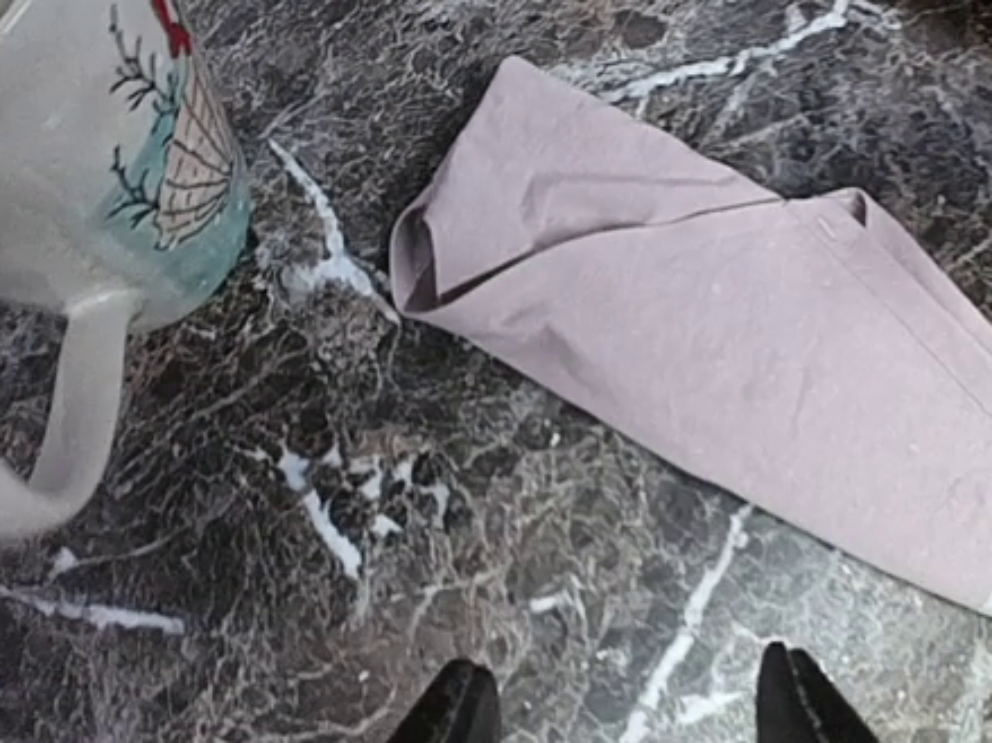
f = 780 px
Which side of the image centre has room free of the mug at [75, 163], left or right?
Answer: right
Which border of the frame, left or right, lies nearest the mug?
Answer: left
